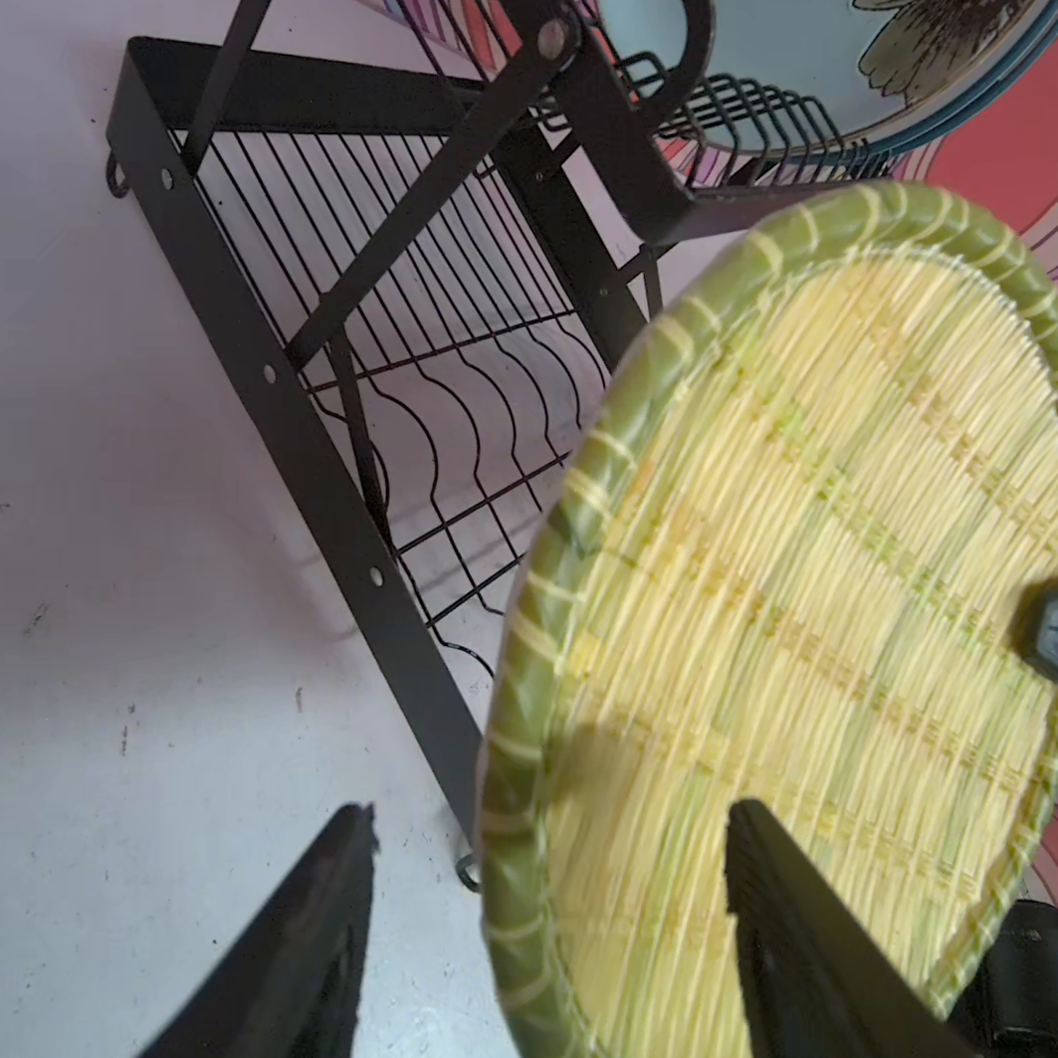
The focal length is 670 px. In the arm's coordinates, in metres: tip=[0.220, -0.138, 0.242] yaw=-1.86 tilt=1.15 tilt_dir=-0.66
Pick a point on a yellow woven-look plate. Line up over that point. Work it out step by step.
Yellow woven-look plate: at (834, 480)
Spot straight below the gripper: (546, 849)
Offset right in the image ≈ 0.048 m
Offset up in the image ≈ 0.060 m
Image right, in the arm's axes = (cos(yaw), sin(yaw)) = (cos(-1.86), sin(-1.86)) = (-0.285, -0.958)
Image up, in the arm's axes = (-sin(yaw), cos(yaw)) = (0.958, -0.285)
Move = offset right × image right + offset up × image up = 0.048 × (-0.285, -0.958) + 0.060 × (0.958, -0.285) = (0.044, -0.063) m
Target = tip + move = (0.220, -0.138) + (0.044, -0.063) = (0.264, -0.201) m
Length of the move = √(0.044² + (-0.063)²) = 0.077 m
Lined up to begin with (within 0.02 m)? 0.077 ≥ 0.02, so no
